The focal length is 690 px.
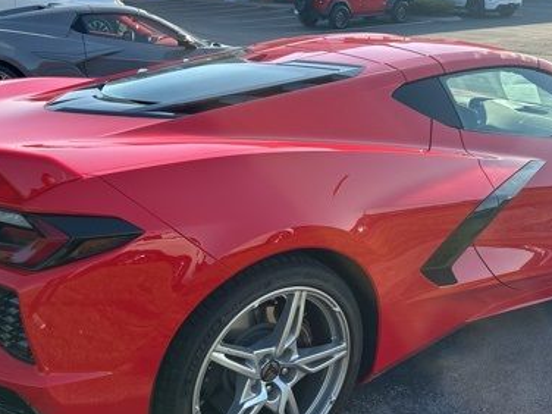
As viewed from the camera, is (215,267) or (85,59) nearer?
(215,267)

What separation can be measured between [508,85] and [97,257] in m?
2.27

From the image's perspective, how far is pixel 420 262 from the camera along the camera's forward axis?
2.58 meters

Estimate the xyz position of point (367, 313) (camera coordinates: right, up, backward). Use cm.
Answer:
(34, -40, -254)

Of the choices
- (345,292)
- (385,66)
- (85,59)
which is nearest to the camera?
(345,292)

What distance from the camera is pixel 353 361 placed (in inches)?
99.7

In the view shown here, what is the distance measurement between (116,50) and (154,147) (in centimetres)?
596

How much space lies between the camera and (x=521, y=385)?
3006 millimetres

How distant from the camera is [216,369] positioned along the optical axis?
233cm

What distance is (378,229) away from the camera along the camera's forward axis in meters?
2.41

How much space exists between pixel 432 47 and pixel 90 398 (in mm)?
2150

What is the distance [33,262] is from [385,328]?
4.21ft

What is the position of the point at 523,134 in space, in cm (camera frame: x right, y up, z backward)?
(113, 33, -306)

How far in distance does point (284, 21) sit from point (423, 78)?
21679mm

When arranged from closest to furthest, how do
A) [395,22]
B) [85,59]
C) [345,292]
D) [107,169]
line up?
[107,169] → [345,292] → [85,59] → [395,22]

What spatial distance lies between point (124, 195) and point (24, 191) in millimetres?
262

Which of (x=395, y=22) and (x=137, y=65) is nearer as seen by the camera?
(x=137, y=65)

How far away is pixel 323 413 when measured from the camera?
256 centimetres

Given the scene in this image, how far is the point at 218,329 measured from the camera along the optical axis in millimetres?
2126

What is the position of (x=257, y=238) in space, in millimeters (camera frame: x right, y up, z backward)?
(-55, -96, -2105)

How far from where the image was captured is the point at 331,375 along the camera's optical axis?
254cm

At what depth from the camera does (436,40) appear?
3.40 metres

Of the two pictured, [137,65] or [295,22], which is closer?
[137,65]
